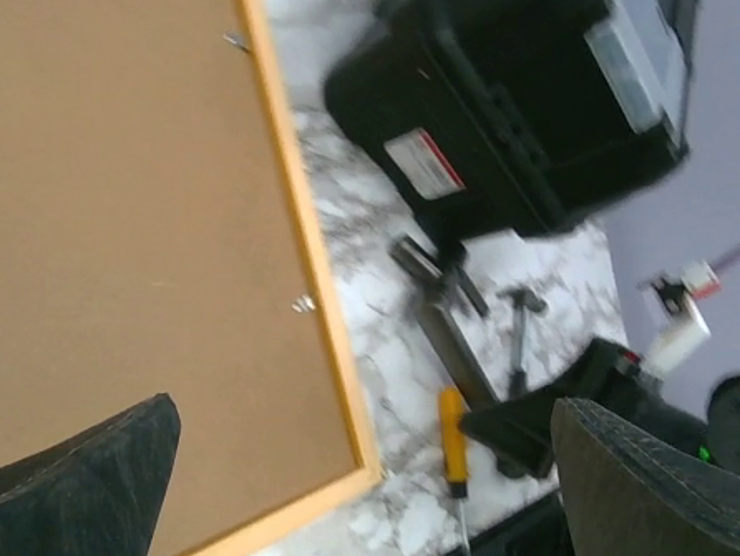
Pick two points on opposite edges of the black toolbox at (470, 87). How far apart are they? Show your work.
Physical span ~ 26.1 cm
Opposite edges: (326, 87), (687, 87)
Span in the image = 687 - 326 = 361 px
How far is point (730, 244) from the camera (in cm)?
78.2
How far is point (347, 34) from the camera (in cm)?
52.0
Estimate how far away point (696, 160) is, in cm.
79.7
